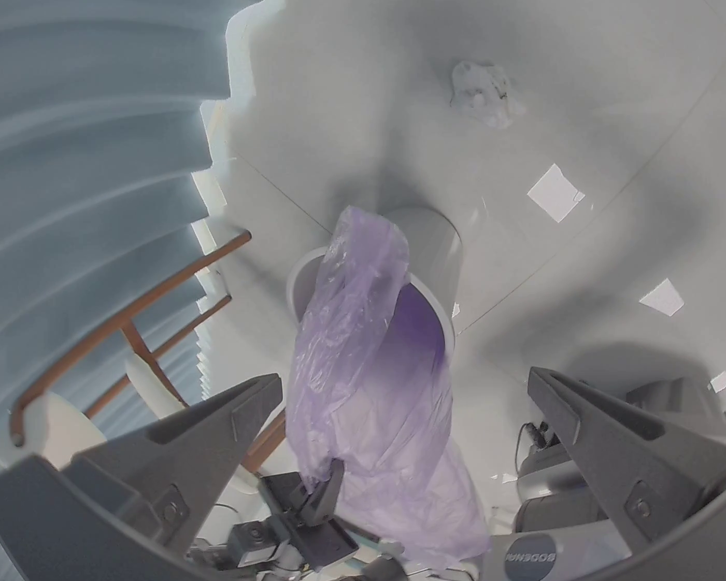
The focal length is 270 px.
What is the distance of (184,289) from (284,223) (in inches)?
23.05

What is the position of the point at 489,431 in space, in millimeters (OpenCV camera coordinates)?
(371, 447, 729)

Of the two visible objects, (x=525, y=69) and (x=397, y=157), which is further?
(x=397, y=157)

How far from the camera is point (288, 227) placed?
2.133ft

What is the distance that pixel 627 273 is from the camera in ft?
1.10

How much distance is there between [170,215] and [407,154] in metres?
0.65

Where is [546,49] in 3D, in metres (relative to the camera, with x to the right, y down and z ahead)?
(0.252, -0.340, 0.228)

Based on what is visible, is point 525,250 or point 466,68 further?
point 525,250

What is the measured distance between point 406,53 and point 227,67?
0.42 m

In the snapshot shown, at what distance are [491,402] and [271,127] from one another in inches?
34.38

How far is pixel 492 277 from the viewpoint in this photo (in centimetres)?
46.8

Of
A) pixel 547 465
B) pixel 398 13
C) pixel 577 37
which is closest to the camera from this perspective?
pixel 577 37

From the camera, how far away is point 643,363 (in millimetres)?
396

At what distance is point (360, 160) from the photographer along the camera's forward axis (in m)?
0.47

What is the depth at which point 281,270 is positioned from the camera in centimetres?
74.6

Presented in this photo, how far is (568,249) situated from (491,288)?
163 millimetres

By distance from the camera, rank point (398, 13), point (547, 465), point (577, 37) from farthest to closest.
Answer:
point (547, 465), point (398, 13), point (577, 37)

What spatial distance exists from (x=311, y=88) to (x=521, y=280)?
0.55m

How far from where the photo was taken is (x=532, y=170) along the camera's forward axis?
336 millimetres

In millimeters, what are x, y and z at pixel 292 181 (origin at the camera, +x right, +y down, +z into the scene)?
(-166, -240, 571)

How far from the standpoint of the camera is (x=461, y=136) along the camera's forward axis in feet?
1.19

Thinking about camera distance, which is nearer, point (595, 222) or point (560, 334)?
point (595, 222)

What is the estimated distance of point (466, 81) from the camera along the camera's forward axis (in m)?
0.27
